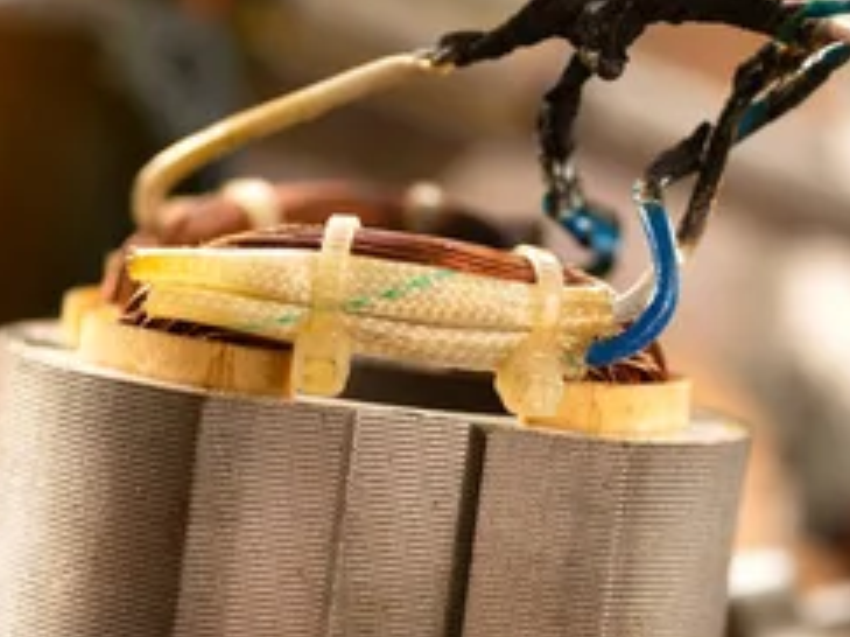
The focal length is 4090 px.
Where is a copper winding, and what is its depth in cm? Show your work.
Position in the image: (376, 239)
Opposite edges: (131, 239), (662, 351)
Size in pixels = √((662 − 131)² + (351 − 239)²) = 543 px
Physical size ≈ 4.4 cm
Distance from the camera = focal length × physical size / size in pixels = 4090 × 4.4 / 543 = 33.1 cm
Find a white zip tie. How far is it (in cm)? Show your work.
Position in the image: (536, 348)
Opposite edges: (526, 418), (547, 253)
Size in pixels = √((547 − 526)² + (418 − 253)²) = 166 px
Physical size ≈ 1.2 cm
Distance from the camera = focal length × physical size / size in pixels = 4090 × 1.2 / 166 = 29.6 cm
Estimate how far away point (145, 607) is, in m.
0.308
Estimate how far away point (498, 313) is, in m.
0.306
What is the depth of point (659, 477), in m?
0.312
